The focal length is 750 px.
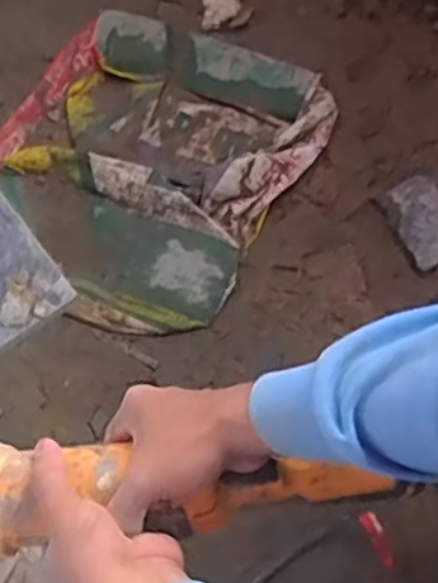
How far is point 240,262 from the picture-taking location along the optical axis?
82.9 centimetres

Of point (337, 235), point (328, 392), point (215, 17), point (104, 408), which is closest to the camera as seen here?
point (328, 392)

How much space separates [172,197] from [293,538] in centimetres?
38.2

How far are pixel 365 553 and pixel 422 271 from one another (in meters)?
0.306

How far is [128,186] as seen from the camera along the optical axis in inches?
33.07

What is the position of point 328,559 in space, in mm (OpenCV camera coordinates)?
(101, 249, 695)

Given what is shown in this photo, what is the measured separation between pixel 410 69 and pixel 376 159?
0.544 feet

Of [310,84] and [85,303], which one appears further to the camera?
[310,84]

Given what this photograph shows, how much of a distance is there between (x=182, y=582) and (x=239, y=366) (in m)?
0.372

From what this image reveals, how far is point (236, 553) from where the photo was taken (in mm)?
683

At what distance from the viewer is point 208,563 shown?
0.678 meters

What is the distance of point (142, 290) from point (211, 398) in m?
0.362

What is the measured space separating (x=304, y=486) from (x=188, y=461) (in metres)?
0.086

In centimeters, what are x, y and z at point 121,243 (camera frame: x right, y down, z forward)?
(-10.9, -5.3, 83.2)

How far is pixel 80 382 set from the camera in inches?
29.88

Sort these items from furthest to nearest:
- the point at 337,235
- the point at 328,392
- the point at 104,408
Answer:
the point at 337,235, the point at 104,408, the point at 328,392

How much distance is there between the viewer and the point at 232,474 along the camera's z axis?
47.3cm

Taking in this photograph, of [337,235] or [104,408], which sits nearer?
[104,408]

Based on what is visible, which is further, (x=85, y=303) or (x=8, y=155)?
(x=8, y=155)

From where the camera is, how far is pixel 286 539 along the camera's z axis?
695 mm

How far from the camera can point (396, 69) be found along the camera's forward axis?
966mm

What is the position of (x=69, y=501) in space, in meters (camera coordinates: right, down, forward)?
(-0.092, 0.129, 0.454)

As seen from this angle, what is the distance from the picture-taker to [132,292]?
804mm
